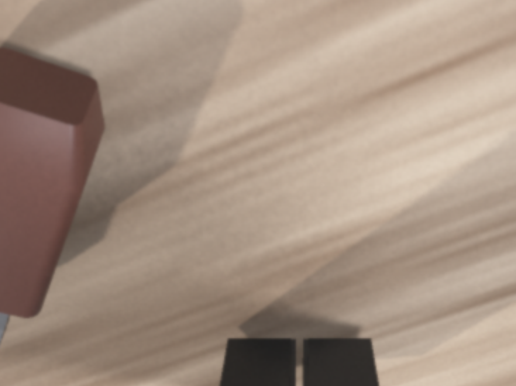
Left or right of the claw is the plug?
A. right
B. left
Answer: B
Depth reading at the plug?
A. 2 inches
B. 4 inches
Answer: A
Per the end effector's camera, does it need to go up or down to point at the plug?
A. up
B. down
Answer: A
